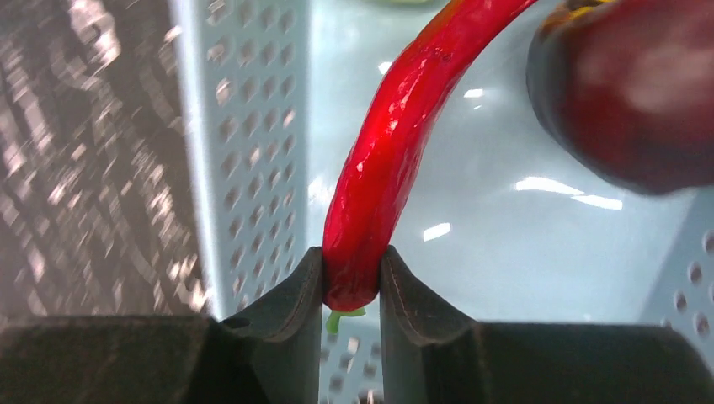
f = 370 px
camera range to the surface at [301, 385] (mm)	77
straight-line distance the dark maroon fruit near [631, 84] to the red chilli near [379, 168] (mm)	78
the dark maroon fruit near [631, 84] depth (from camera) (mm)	105
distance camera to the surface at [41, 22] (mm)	250
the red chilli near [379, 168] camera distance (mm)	111
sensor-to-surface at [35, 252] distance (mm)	347
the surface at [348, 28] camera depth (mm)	184
